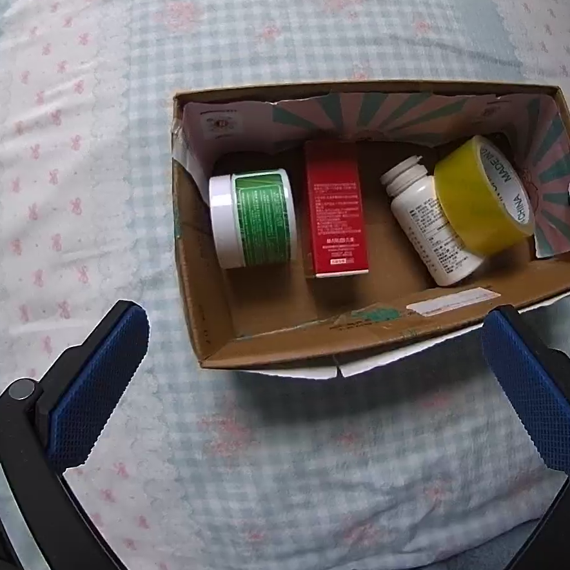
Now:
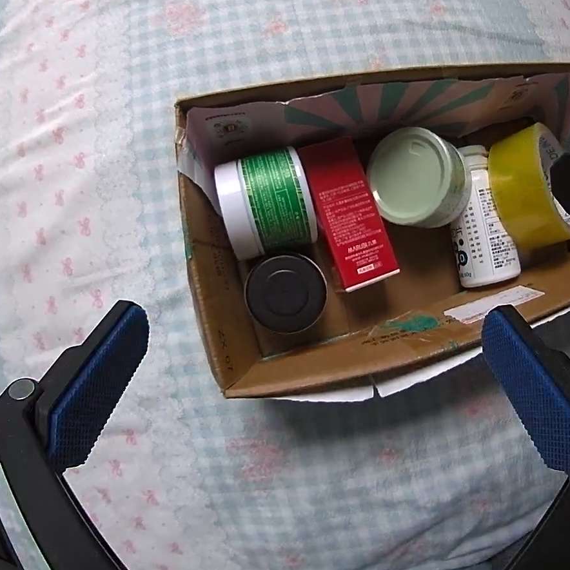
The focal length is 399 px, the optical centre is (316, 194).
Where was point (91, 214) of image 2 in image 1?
[83, 194]
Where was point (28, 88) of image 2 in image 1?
[29, 69]
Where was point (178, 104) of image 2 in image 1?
[176, 97]
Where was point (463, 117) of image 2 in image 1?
[435, 128]
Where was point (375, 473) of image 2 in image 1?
[335, 455]
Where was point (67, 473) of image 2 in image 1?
hidden
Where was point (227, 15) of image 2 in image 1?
[225, 16]
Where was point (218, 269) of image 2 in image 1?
[201, 252]
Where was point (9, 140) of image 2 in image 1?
[8, 118]
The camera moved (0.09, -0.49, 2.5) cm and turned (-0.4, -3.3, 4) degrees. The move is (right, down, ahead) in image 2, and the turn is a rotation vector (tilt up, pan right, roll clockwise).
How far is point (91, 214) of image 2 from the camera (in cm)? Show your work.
Match in image 1: (83, 194)
Lens distortion: too large to triangulate
Depth ≈ 29.8 cm
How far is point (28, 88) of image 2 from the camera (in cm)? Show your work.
Match in image 1: (29, 69)
Lens distortion: too large to triangulate
Depth ≈ 32.1 cm
